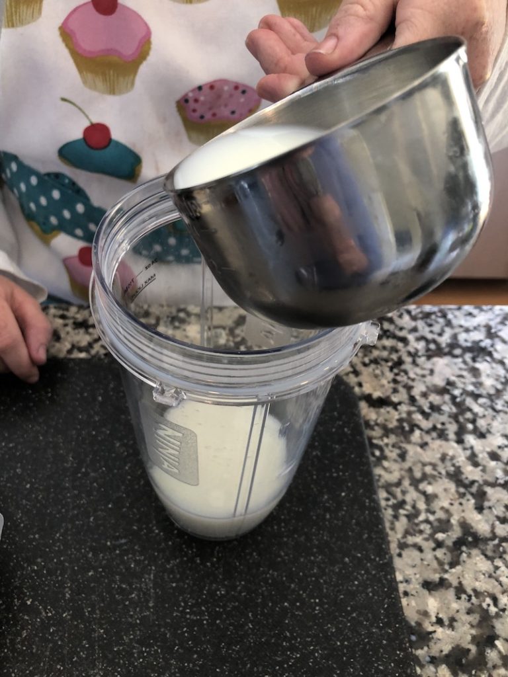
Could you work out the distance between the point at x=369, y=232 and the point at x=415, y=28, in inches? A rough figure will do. 4 inches
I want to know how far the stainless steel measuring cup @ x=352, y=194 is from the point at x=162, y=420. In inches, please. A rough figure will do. 6 inches
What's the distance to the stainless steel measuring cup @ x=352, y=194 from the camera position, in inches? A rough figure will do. 10 inches
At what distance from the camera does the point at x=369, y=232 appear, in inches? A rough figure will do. 10 inches
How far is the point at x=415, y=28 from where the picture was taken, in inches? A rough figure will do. 12 inches
